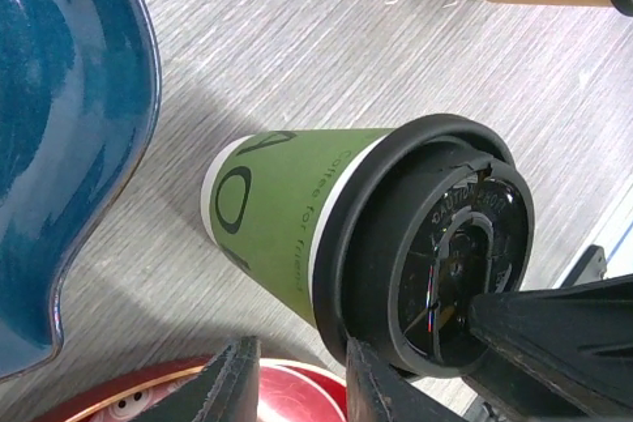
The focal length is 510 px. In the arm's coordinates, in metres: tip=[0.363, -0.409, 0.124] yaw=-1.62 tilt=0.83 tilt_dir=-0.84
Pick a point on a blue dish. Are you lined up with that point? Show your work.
Blue dish: pixel (28, 68)
Spot straight below the gripper: (158, 260)
Offset right in the picture ≈ -0.044 m
Offset up in the picture ≈ 0.077 m
Picture right, in the arm's axes = (cos(yaw), sin(yaw)) = (cos(-1.62), sin(-1.62)) = (-0.049, -0.999)
Picture up, in the arm's axes = (-sin(yaw), cos(yaw)) = (0.999, -0.049)
Move = offset right × picture right + offset up × picture up = -0.044 × (-0.049, -0.999) + 0.077 × (0.999, -0.049) = (0.079, 0.040) m
New position = tip + move = (0.363, -0.409) + (0.079, 0.040) = (0.442, -0.369) m
Length of the move = √(0.079² + 0.040²) = 0.089 m
Lined up (within 0.02 m)? 0.089 ≥ 0.02, so no
